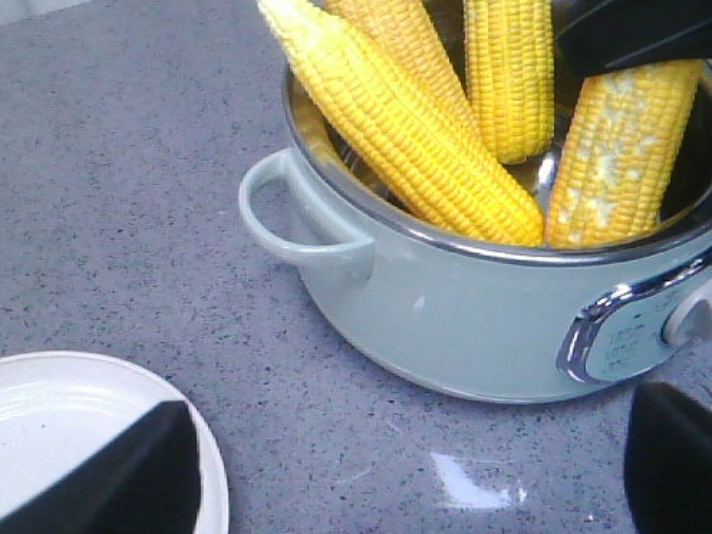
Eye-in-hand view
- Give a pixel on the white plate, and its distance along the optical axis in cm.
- <53, 421>, 36.7 cm
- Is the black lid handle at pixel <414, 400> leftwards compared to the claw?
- I'd need a view that shows the black lid handle, and this one doesn't.
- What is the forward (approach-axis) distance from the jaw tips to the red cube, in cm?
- I don't see any red cube in this image.
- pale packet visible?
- nope
